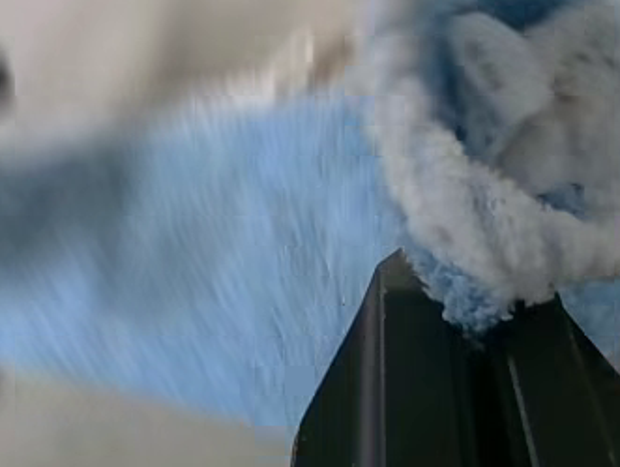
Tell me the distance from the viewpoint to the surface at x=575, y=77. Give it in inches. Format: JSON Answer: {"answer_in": 3.0}
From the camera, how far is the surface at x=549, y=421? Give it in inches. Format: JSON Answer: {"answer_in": 2.4}
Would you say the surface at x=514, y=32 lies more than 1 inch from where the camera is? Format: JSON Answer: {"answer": true}
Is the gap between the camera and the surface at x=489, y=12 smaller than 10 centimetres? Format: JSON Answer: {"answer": true}
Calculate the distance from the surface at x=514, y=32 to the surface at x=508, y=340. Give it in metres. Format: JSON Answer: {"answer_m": 0.034}
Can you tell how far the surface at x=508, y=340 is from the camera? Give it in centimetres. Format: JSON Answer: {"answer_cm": 6.6}
